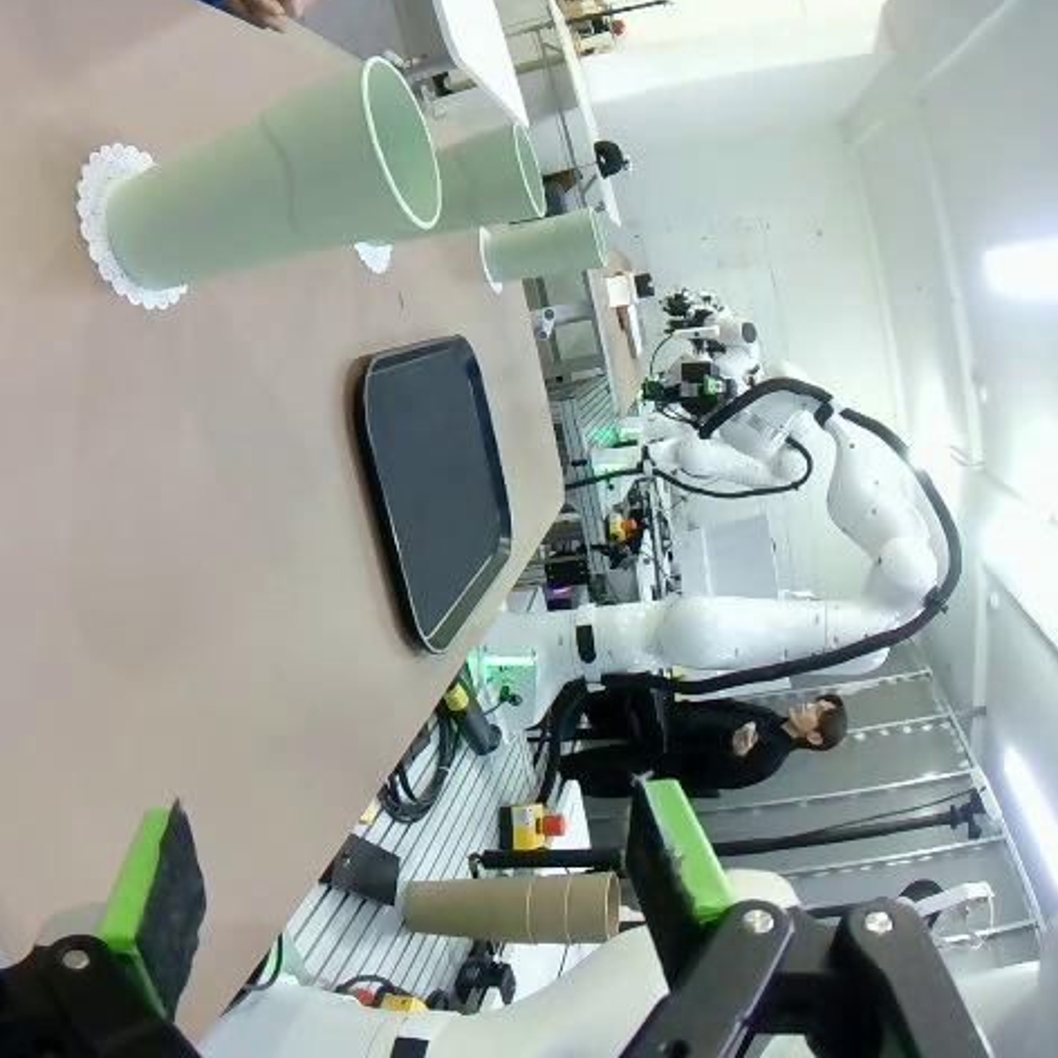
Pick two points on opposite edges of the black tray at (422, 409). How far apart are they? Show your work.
Actual span ≈ 26.4 cm
Edge pixels: (407, 348), (467, 618)
Apparent span = √((467 − 407)² + (618 − 348)²) = 277 px
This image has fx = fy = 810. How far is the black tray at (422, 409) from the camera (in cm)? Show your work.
Depth = focal length × actual span / apparent span = 810 × 26.4 / 277 = 77.2 cm
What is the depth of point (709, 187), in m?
4.804
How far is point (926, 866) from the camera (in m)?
3.264
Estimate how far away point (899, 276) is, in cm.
434.9
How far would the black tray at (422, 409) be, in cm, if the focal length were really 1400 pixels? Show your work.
Depth = focal length × actual span / apparent span = 1400 × 26.4 / 277 = 133.4 cm
